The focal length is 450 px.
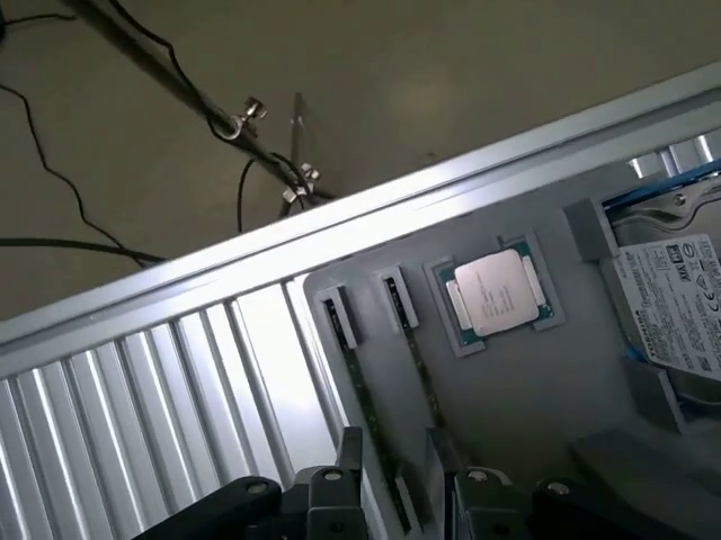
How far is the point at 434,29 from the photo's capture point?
1123 millimetres

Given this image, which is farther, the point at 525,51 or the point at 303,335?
the point at 525,51

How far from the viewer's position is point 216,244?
11.26 inches

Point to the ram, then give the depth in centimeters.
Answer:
(361, 395), 26.3 centimeters

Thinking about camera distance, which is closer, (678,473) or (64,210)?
(678,473)

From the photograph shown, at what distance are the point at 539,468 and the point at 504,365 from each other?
0.063 m

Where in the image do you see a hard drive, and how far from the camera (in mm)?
[675, 297], 189 mm

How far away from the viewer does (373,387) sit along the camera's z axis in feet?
0.870

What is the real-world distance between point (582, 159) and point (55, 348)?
1.175ft

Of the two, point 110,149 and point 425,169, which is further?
point 110,149

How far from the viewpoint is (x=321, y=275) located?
0.892 feet

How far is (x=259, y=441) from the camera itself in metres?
0.278

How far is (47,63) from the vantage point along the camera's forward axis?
1241mm

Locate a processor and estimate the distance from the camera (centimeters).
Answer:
(497, 295), 24.6 centimeters

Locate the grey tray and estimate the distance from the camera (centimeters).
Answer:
(530, 404), 25.6 centimeters

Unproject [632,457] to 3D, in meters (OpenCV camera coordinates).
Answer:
(0.135, 0.091, 0.218)

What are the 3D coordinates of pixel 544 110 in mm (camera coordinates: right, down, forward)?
(455, -405, 1081)

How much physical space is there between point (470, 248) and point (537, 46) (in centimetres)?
107.1

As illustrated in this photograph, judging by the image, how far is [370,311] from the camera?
0.266m

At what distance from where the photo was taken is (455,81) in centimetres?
111.2

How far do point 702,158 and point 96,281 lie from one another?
131.5 centimetres
